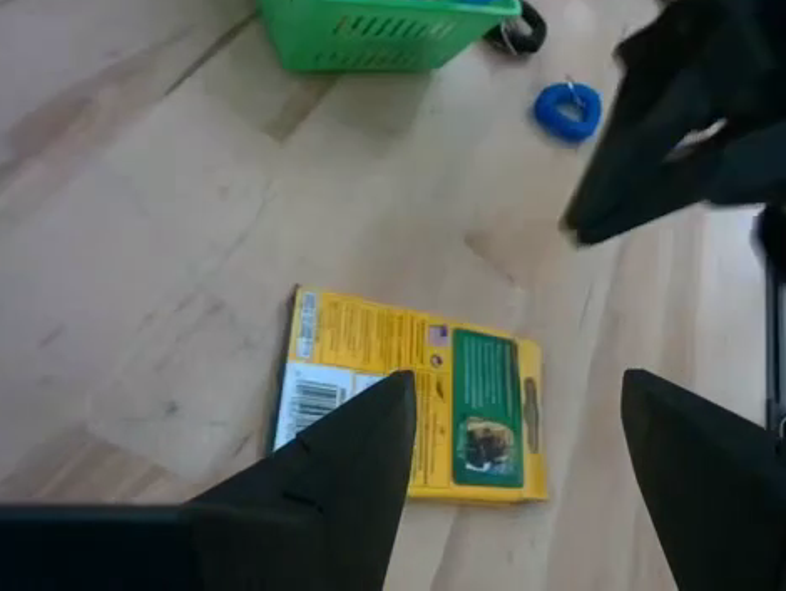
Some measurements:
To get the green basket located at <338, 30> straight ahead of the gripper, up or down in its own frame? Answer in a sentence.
For pointing at the green basket located at <338, 30>, the required vertical shift in the gripper's own frame is up.
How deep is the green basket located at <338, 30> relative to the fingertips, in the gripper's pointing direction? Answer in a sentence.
The axial distance from the jaws to the green basket located at <338, 30> is 14.1 cm.
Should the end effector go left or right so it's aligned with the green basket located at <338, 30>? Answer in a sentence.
To bring the tool in line with the green basket located at <338, 30>, nudge it left.
